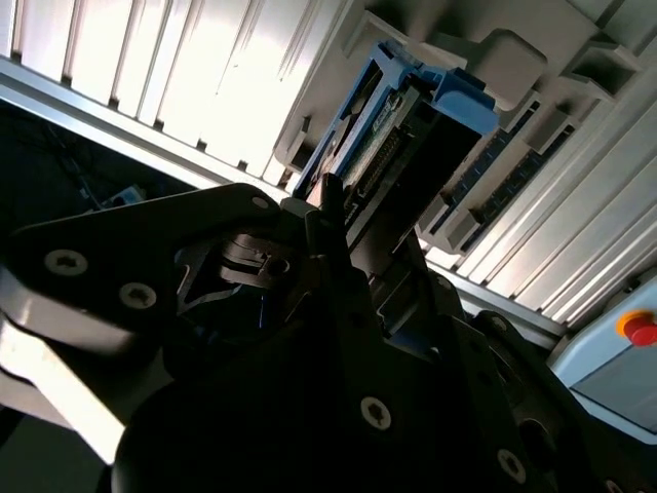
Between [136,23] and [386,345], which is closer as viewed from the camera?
[386,345]

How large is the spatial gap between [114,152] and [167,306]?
135.8 centimetres

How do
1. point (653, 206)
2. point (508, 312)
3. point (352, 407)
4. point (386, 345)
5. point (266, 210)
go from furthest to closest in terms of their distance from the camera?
point (508, 312), point (653, 206), point (266, 210), point (386, 345), point (352, 407)

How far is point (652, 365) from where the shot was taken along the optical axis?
1.464 ft

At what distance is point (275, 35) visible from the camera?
317 mm

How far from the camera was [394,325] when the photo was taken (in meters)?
0.13

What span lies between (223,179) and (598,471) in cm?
35.3

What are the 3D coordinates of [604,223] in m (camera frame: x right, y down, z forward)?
(0.273, -0.021, 0.396)

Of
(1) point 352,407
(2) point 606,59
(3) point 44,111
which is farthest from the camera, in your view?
(3) point 44,111

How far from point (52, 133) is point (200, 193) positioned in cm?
139.7

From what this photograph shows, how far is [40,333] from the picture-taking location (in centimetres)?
6.5

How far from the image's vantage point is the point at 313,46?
32.0 cm

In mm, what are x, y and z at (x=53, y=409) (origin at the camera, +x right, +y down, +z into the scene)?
(-52, 32, 77)

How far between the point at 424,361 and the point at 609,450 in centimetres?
4.6

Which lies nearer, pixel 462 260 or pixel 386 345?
pixel 386 345

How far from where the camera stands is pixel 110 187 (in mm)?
1295

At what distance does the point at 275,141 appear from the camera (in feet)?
1.19

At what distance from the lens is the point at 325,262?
9.9cm

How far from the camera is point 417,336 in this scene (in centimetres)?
11.6

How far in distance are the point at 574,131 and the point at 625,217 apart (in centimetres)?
11.5

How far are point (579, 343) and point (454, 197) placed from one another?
9.03 inches

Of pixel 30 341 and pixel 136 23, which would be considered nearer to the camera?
pixel 30 341

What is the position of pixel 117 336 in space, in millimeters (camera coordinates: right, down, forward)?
(-33, 15, 64)
